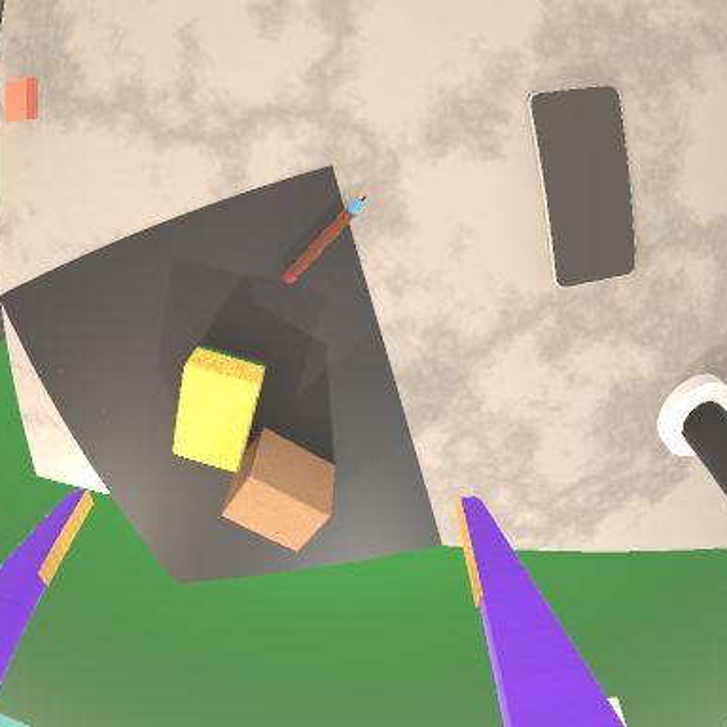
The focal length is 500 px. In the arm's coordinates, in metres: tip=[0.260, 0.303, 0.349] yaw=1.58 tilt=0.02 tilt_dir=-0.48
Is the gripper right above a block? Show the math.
Block: at (21, 99)
Going straight down, the gripper lands at: (335, 227)
Offset right in the picture: about -0.249 m
Offset up in the picture: about 0.128 m
Picture right, in the arm's axes = (cos(yaw), sin(yaw)) = (cos(1.58), sin(1.58)) = (-0.009, 1.000)
Picture up, in the arm's axes = (-sin(yaw), cos(yaw)) = (-1.000, -0.009)
Move = offset right * picture right + offset up * picture up = -0.249 * (-0.009, 1.000) + 0.128 * (-1.000, -0.009) = (-0.126, -0.250) m
Target = tip + move = (0.260, 0.303) + (-0.126, -0.250) = (0.134, 0.053) m
Distance to move = sqrt((-0.126)^2 + (-0.250)^2) = 0.280 m
Lined up (within 0.02 m)? 0.280 >= 0.02, so no
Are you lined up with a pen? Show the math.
Pen: at (322, 241)
Going straight down, the gripper lands at: (335, 227)
Offset right in the picture: about -0.010 m
Offset up in the picture: about -0.010 m
Picture right, in the arm's axes = (cos(yaw), sin(yaw)) = (cos(1.58), sin(1.58)) = (-0.009, 1.000)
Picture up, in the arm's axes = (-sin(yaw), cos(yaw)) = (-1.000, -0.009)
Move = offset right * picture right + offset up * picture up = -0.010 * (-0.009, 1.000) + (-0.010) * (-1.000, -0.009) = (0.010, -0.010) m
Target = tip + move = (0.260, 0.303) + (0.010, -0.010) = (0.270, 0.293) m
Distance to move = sqrt(0.010^2 + (-0.010)^2) = 0.014 m
Lined up (within 0.02 m)? 0.014 < 0.02, so yes
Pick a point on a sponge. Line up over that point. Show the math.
Sponge: at (216, 407)
Going straight down, the gripper lands at: (335, 227)
Offset right in the picture: about -0.100 m
Offset up in the picture: about -0.136 m
Picture right, in the arm's axes = (cos(yaw), sin(yaw)) = (cos(1.58), sin(1.58)) = (-0.009, 1.000)
Picture up, in the arm's axes = (-sin(yaw), cos(yaw)) = (-1.000, -0.009)
Move = offset right * picture right + offset up * picture up = -0.100 * (-0.009, 1.000) + (-0.136) * (-1.000, -0.009) = (0.137, -0.099) m
Target = tip + move = (0.260, 0.303) + (0.137, -0.099) = (0.397, 0.204) m
Distance to move = sqrt(0.137^2 + (-0.099)^2) = 0.169 m
Lined up already (within 0.02 m)? 0.169 >= 0.02, so no
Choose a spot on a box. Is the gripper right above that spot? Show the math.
Box: at (281, 491)
Going straight down, the gripper lands at: (335, 227)
Offset right in the picture: about -0.050 m
Offset up in the picture: about -0.198 m
Picture right, in the arm's axes = (cos(yaw), sin(yaw)) = (cos(1.58), sin(1.58)) = (-0.009, 1.000)
Picture up, in the arm's axes = (-sin(yaw), cos(yaw)) = (-1.000, -0.009)
Move = offset right * picture right + offset up * picture up = -0.050 * (-0.009, 1.000) + (-0.198) * (-1.000, -0.009) = (0.198, -0.048) m
Target = tip + move = (0.260, 0.303) + (0.198, -0.048) = (0.458, 0.255) m
Distance to move = sqrt(0.198^2 + (-0.048)^2) = 0.204 m
Lined up (within 0.02 m)? 0.204 >= 0.02, so no
